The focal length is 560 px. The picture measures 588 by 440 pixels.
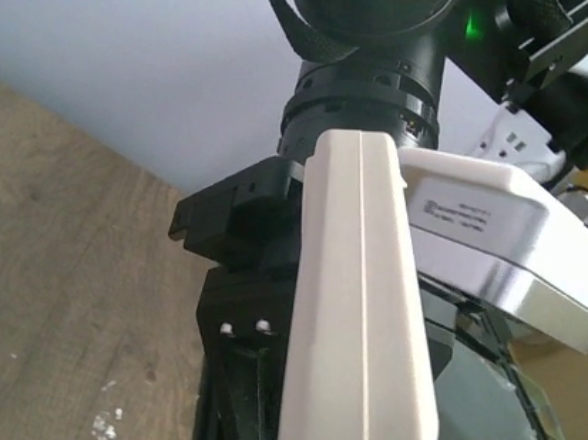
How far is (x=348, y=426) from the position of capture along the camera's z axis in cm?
6.3

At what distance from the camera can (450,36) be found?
22.8cm

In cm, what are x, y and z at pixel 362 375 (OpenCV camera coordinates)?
(0.8, 1.9, 6.8)

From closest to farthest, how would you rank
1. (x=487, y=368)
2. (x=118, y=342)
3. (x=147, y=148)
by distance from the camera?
(x=118, y=342), (x=147, y=148), (x=487, y=368)

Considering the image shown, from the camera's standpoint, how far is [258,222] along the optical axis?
6.63 inches

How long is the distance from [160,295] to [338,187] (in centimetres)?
48.4

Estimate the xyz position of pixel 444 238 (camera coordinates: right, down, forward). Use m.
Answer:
(0.037, 0.005, 0.135)

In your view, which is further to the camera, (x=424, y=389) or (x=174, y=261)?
(x=174, y=261)

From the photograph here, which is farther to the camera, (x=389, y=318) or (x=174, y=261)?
(x=174, y=261)

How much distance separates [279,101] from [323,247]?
67.5 centimetres

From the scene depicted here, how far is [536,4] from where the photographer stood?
8.38 inches

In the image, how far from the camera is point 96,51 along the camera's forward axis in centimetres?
70.3

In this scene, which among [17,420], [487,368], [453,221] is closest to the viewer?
[453,221]

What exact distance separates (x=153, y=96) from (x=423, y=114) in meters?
0.584

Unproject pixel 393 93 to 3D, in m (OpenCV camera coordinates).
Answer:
(0.035, -0.045, 0.199)

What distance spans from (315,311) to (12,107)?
2.147ft

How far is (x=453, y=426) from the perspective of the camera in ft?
2.295

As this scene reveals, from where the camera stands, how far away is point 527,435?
81.6 cm

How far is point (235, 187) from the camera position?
0.555 ft

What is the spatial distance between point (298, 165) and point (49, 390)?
0.327m

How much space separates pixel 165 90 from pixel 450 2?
58.7 cm

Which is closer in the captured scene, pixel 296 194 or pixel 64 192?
pixel 296 194

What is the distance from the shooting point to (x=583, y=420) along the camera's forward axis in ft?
9.447
